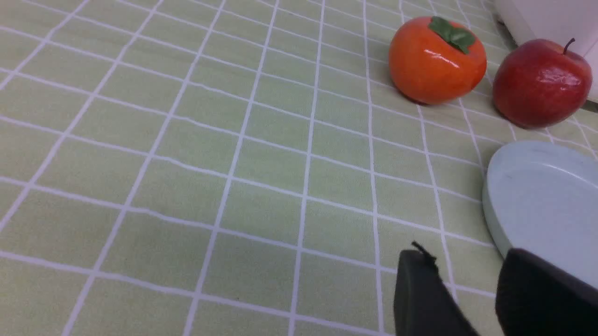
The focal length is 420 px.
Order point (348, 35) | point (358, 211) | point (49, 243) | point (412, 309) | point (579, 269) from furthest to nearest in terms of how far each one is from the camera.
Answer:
point (348, 35)
point (579, 269)
point (358, 211)
point (49, 243)
point (412, 309)

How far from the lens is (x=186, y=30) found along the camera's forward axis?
336 mm

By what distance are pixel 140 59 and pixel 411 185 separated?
208 millimetres

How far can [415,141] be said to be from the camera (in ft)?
1.081

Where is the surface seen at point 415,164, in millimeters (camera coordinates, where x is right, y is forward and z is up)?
(84, 310, 7)

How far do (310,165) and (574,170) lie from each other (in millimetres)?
240

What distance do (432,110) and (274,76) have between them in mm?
142

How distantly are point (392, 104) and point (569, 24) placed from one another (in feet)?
0.713

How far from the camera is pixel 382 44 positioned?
42.5 cm

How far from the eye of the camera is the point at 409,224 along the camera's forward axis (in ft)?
0.871

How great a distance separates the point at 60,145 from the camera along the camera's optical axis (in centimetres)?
22.7

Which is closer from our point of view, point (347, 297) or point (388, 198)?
point (347, 297)

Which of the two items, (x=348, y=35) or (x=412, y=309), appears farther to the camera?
(x=348, y=35)

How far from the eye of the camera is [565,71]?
35.2 centimetres

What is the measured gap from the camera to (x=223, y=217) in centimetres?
22.7

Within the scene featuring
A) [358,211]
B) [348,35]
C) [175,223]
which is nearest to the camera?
[175,223]

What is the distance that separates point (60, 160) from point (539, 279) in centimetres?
22.0

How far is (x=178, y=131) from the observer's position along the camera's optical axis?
260mm

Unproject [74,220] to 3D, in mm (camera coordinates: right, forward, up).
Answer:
(-107, 200, -22)

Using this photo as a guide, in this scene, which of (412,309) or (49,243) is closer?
(412,309)

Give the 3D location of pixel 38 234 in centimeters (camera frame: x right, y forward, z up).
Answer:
(-11.8, 19.1, -2.7)

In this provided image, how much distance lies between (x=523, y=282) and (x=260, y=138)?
0.200m

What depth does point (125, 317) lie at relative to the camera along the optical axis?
17.8cm
